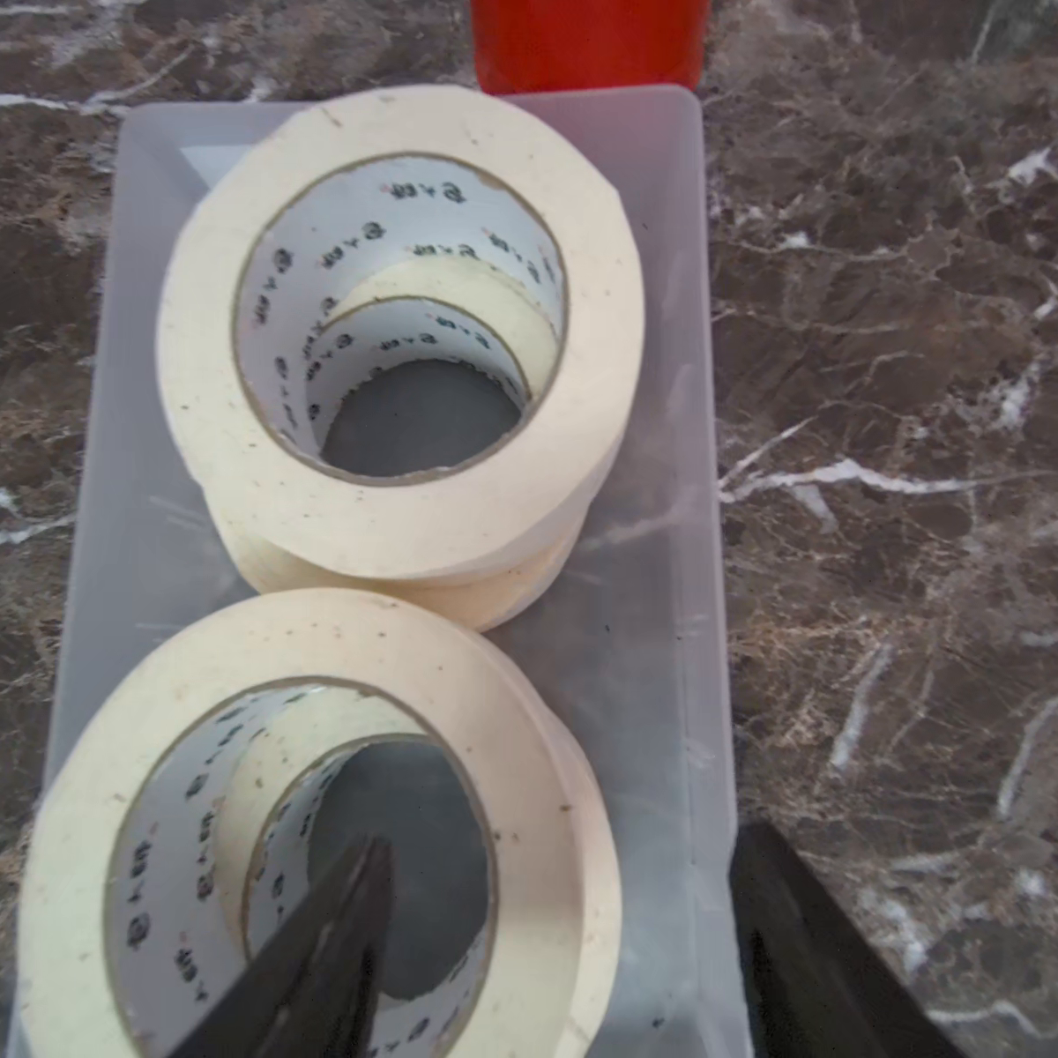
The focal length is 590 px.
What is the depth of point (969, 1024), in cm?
18.0
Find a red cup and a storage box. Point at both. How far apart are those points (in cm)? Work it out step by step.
Red cup: at (589, 45), depth ≈ 19.5 cm
Storage box: at (670, 513), depth ≈ 20.8 cm
Offset in the image plane ≈ 14.6 cm
Depth offset = 20.8 - 19.5 = 1.3 cm
Total distance = √(offset in the image plane² + depth offset²) = √(14.6² + 1.3²) = 14.7 cm
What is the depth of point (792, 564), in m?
0.206
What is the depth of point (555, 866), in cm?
11.7
